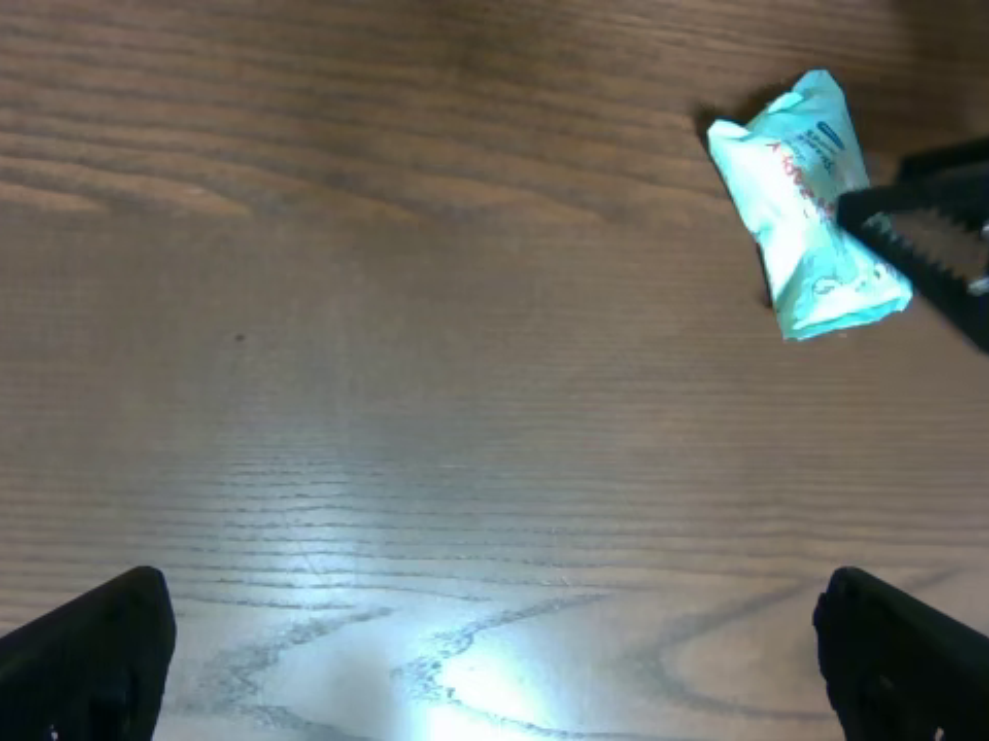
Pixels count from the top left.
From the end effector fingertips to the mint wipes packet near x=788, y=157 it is 280 millimetres.
